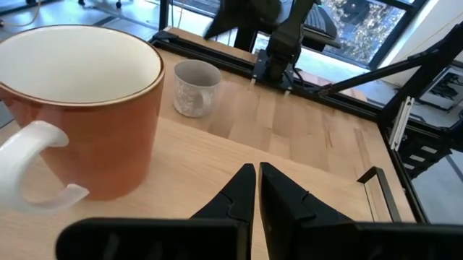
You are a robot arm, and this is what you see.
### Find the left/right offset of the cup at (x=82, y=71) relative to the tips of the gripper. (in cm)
12.8cm to the left

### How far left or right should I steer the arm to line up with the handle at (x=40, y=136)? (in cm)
10.9cm to the left

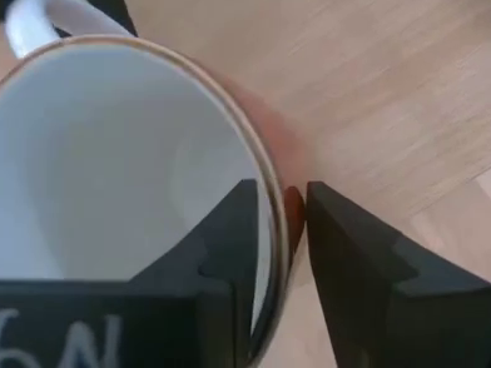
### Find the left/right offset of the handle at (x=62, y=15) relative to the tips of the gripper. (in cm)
7.3cm to the left

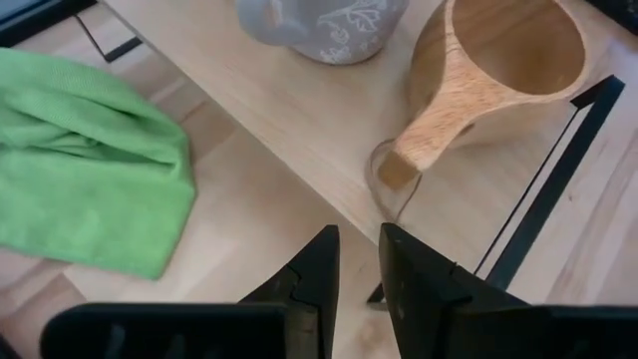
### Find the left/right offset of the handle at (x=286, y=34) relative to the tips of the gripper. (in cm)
3.1cm to the left

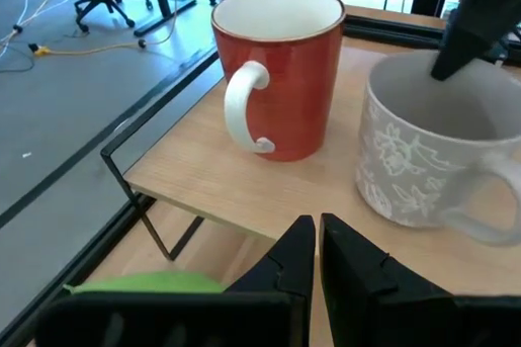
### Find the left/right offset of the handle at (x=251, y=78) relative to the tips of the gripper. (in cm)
3.3cm to the left

